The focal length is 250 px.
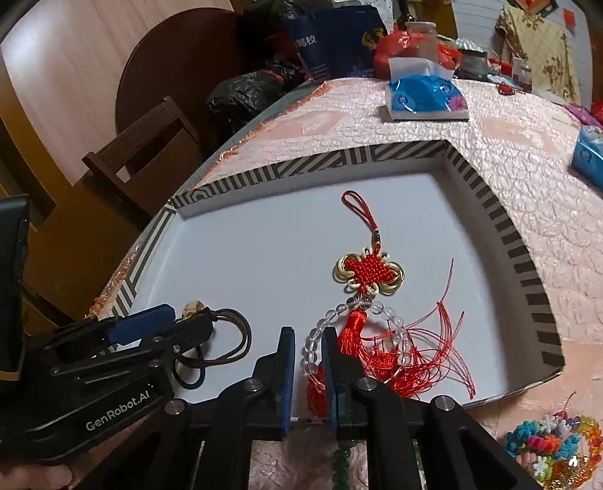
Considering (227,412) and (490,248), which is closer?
(227,412)

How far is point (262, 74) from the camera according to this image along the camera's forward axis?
790 mm

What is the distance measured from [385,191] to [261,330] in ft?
0.548

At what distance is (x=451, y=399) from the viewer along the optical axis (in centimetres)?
5.9

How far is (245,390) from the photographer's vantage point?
0.229 ft

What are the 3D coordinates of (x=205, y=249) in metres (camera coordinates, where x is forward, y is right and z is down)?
(0.250, -0.100, 0.003)

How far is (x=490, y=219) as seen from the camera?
0.151 m

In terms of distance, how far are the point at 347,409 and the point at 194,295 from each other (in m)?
0.185

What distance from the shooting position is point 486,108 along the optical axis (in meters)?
0.337

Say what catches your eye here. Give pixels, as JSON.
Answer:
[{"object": "green bead bracelet", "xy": [342, 468]}, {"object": "oval pendant", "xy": [193, 309]}]

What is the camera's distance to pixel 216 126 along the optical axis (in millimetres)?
740

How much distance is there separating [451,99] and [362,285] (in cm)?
34.9

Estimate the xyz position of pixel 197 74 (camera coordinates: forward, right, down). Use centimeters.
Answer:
(86.1, -45.1, -76.7)

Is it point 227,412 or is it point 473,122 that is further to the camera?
point 473,122

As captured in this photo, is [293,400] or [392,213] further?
[392,213]

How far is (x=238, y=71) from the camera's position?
3.385ft

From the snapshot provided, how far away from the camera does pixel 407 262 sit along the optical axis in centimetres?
17.2

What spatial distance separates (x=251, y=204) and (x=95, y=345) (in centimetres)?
21.0
